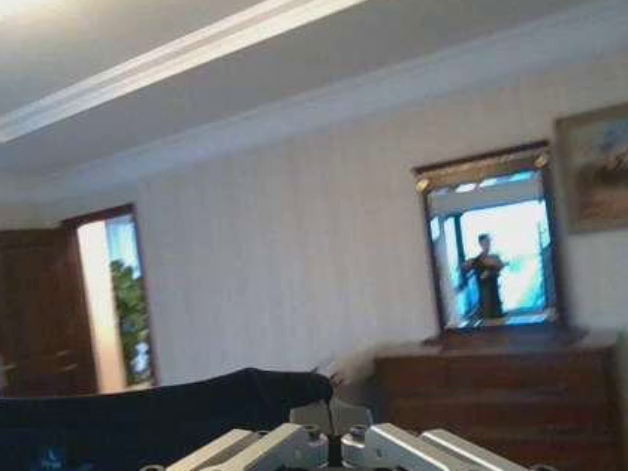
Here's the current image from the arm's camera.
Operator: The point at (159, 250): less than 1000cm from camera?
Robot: Yes
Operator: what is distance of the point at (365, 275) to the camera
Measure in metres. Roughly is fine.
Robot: 3.67
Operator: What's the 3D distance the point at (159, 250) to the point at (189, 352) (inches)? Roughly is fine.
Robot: 33
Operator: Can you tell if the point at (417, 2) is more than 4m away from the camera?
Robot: No
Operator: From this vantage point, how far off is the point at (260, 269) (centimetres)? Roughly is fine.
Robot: 407
